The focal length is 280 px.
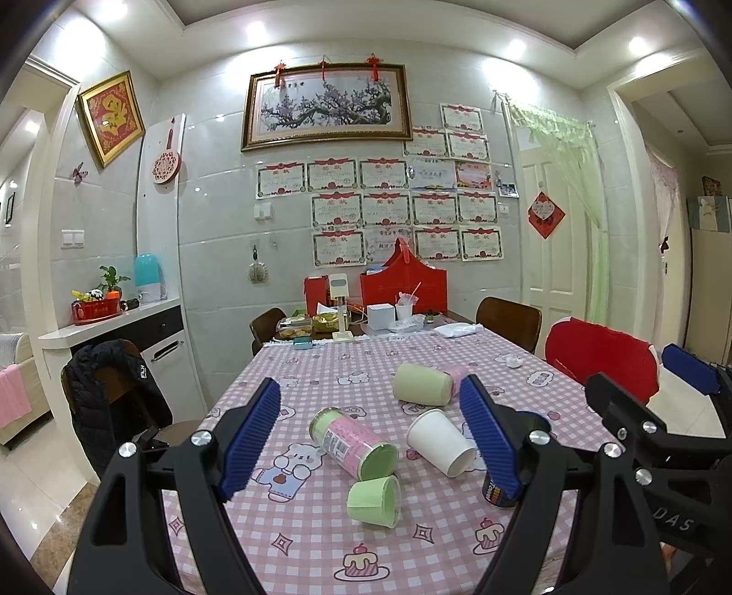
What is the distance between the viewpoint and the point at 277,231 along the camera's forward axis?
4.631ft

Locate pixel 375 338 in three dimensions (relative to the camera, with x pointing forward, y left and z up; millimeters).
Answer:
(996, -26, -113)

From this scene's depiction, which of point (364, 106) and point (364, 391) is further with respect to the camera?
point (364, 106)

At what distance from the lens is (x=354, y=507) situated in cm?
24.3

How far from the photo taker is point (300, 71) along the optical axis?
4.051 feet

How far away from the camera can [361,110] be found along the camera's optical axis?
132.1 centimetres

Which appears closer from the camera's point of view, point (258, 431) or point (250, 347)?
point (258, 431)

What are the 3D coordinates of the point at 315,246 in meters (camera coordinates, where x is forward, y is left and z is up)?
(1.445, 0.276, 0.310)

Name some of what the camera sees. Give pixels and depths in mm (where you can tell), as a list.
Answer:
- framed blossom painting (326,106): 1300 mm
- black jacket (89,402)

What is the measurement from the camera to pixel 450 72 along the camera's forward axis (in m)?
1.31

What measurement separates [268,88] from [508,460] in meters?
1.90

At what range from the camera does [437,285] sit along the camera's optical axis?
132.1 centimetres

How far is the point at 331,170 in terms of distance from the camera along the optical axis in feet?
4.54

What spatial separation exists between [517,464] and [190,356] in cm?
179.0

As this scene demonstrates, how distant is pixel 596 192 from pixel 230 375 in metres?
2.87

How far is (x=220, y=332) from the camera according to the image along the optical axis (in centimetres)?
146.9

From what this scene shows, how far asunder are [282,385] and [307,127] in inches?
53.74

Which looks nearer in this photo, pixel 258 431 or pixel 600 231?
pixel 258 431
